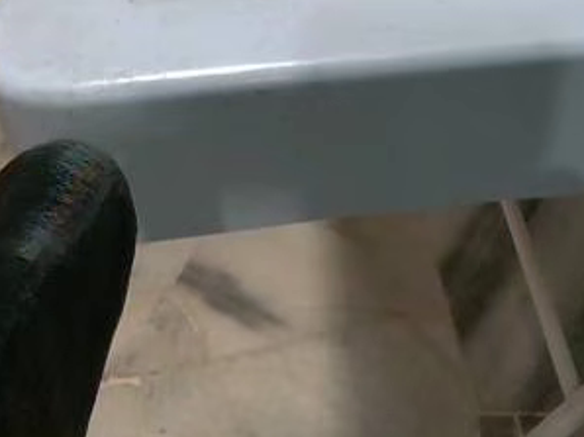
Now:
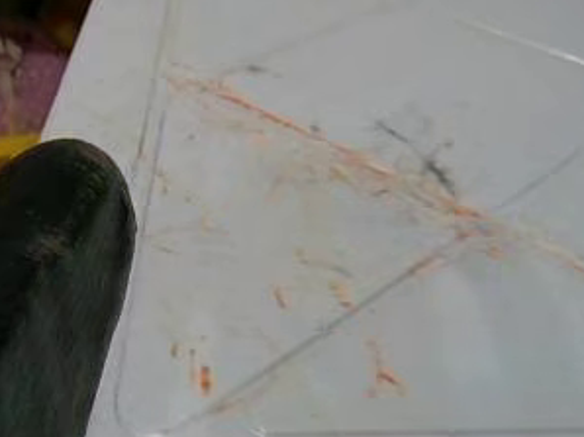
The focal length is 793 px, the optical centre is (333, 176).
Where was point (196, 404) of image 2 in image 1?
out of view
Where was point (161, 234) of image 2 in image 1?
out of view
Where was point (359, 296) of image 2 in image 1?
out of view
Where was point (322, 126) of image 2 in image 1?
out of view
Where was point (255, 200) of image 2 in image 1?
out of view
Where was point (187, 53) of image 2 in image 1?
out of view
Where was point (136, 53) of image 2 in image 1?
out of view
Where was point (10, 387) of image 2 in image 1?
on the gripper
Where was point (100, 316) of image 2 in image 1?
on the gripper
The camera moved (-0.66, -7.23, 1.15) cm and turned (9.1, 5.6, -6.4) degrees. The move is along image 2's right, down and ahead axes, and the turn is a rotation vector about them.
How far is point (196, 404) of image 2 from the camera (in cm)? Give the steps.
Match in image 1: out of view, so can't triangulate
Depth by eye: about 16.9 cm
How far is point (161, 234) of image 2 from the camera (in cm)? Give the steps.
Match in image 1: out of view, so can't triangulate
Depth by eye: about 21.0 cm
